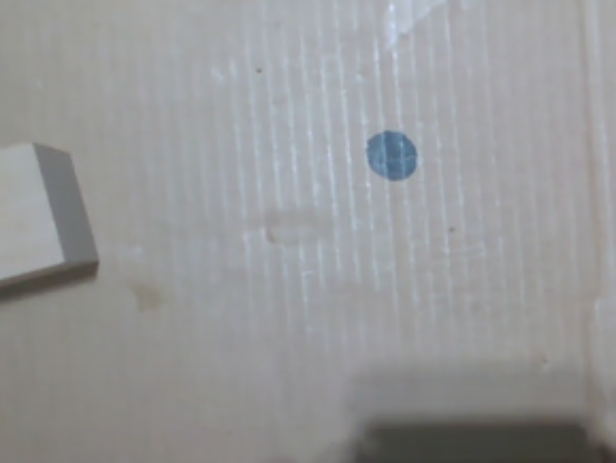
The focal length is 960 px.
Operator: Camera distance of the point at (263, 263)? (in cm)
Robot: 42.0 cm
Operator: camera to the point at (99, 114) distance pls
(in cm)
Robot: 42.5 cm
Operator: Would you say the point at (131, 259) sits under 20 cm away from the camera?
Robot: No
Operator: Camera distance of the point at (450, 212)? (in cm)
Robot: 41.5 cm
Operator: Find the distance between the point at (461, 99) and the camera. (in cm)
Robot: 41.6 cm
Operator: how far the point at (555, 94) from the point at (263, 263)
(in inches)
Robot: 5.7 in
